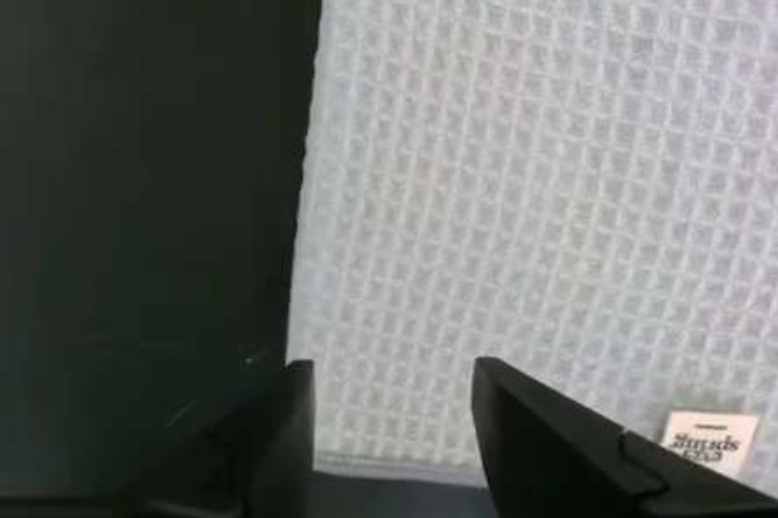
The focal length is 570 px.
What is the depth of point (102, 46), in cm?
17.5
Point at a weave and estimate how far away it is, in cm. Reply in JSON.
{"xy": [565, 195], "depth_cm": 16.5}
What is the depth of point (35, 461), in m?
0.204
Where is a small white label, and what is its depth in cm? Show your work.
Location: (700, 438)
Edge pixels: (666, 419), (748, 448)
Span in the image = √((748 − 666)² + (448 − 419)²) = 87 px
True span ≈ 2.7 cm
Distance from the camera = focal length × true span ÷ span in the image = 570 × 2.7 ÷ 87 = 17.7 cm
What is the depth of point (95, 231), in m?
0.186
